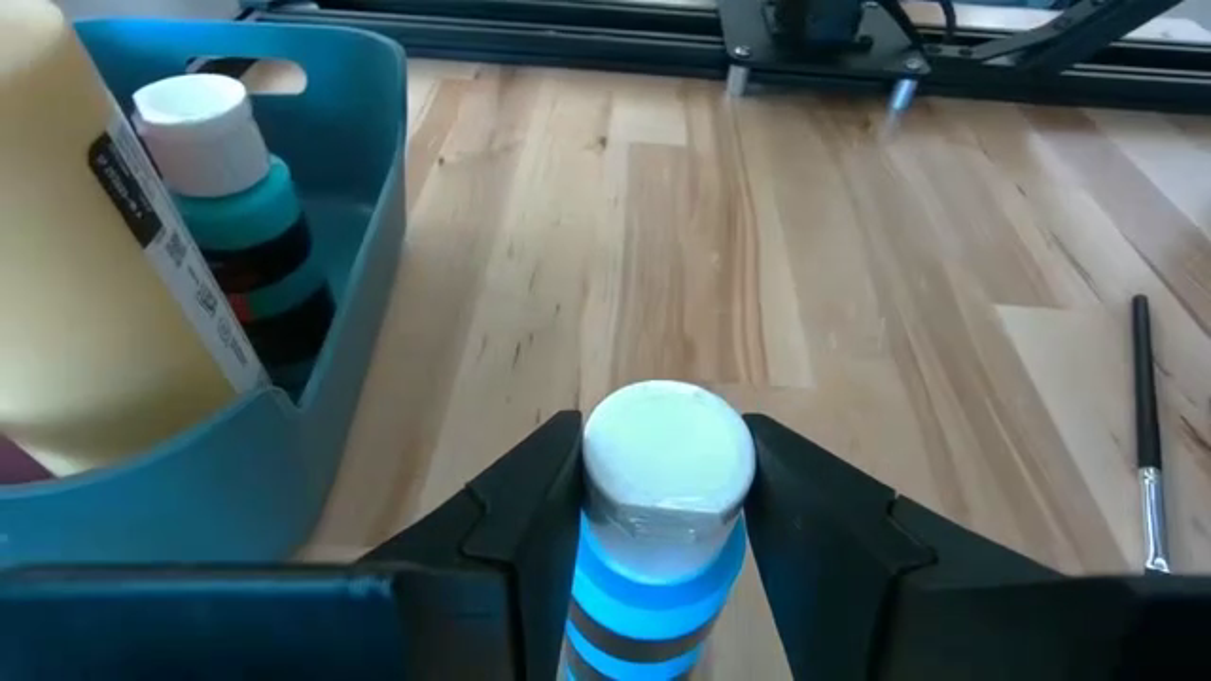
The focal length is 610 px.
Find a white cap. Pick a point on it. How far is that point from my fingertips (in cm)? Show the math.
Where the fingertips would meet: pixel (666, 452), depth: about 11.0 cm
White cap: pixel (195, 123), depth: about 15.0 cm
Forward = object depth - fingertip depth = 15.0 - 11.0 = 4.0 cm
Right of the fingertips: about -11.2 cm
Down from the fingertips: about -7.4 cm
Total distance = sqrt(forward^2 + right^2 + down^2) = sqrt(4.0^2 + (-11.2)^2 + (-7.4)^2) = 14.0 cm
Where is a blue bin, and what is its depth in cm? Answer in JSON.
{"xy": [216, 498], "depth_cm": 13.5}
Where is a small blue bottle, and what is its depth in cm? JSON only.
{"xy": [229, 182], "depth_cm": 16.2}
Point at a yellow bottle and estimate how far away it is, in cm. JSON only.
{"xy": [120, 371], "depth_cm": 12.2}
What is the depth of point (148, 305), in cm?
11.9
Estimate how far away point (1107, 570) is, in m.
0.187
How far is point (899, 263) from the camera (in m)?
0.284
